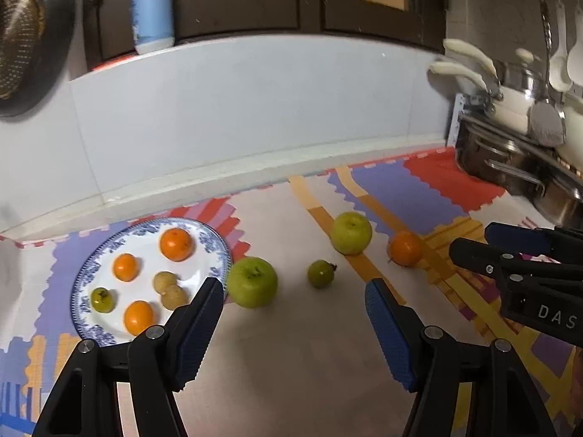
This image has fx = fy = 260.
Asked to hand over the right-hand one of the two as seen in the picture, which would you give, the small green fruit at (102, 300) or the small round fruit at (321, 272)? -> The small round fruit
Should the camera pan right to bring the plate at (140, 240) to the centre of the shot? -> No
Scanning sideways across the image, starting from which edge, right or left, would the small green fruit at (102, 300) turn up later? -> Right
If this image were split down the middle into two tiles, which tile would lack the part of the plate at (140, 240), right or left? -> Right
